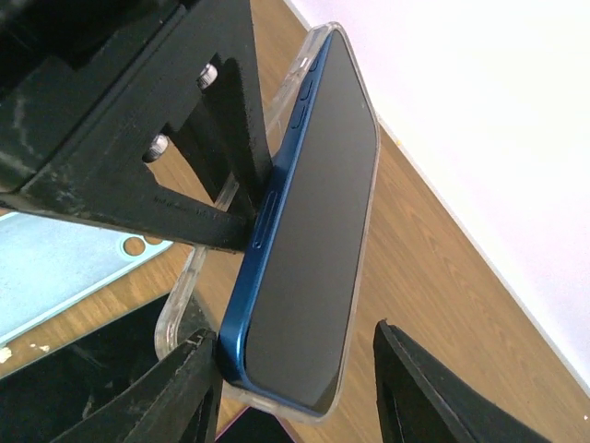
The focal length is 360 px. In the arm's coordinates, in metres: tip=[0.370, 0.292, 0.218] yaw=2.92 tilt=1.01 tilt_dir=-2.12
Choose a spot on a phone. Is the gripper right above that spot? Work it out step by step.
Phone: pixel (288, 320)
Spot straight below the gripper: (287, 350)
Gap right in the picture ≈ 0.000 m
Gap up in the picture ≈ 0.008 m
Picture right, in the arm's axes = (cos(yaw), sin(yaw)) = (cos(2.92), sin(2.92)) = (-0.976, 0.220)
Picture up, in the arm's axes = (-sin(yaw), cos(yaw)) = (-0.220, -0.976)
Move = gap right × picture right + gap up × picture up = 0.000 × (-0.976, 0.220) + 0.008 × (-0.220, -0.976) = (-0.002, -0.008) m
Target = tip + move = (0.370, 0.292) + (-0.002, -0.008) = (0.368, 0.284) m
Length of the move = √((-0.002)² + (-0.008)²) = 0.008 m
Lined up (within 0.02 m)? 0.008 < 0.02, so yes
